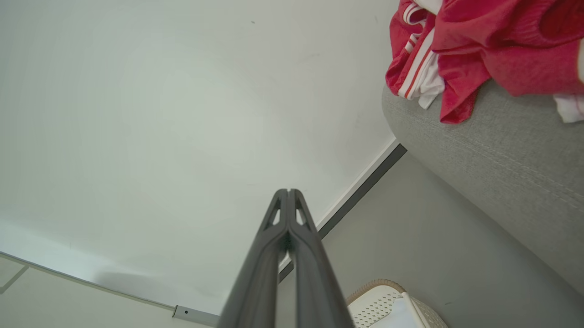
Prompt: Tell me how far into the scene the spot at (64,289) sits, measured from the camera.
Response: 0.724 meters

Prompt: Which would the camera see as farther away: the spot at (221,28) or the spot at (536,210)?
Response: The spot at (221,28)

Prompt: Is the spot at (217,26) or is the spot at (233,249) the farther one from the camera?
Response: The spot at (233,249)

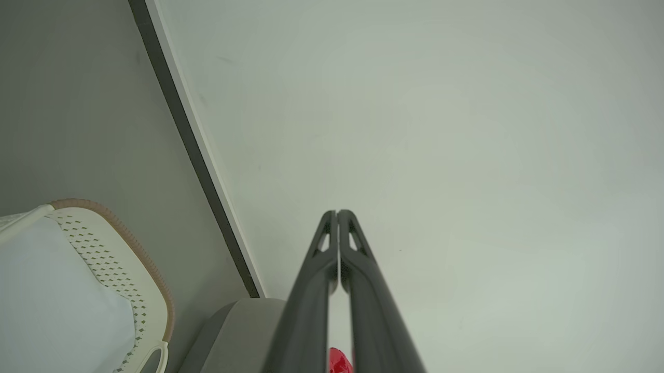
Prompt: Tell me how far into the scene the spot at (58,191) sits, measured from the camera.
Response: 0.397 meters

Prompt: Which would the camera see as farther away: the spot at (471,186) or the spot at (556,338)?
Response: The spot at (556,338)

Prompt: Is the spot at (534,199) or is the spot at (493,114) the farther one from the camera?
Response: The spot at (534,199)

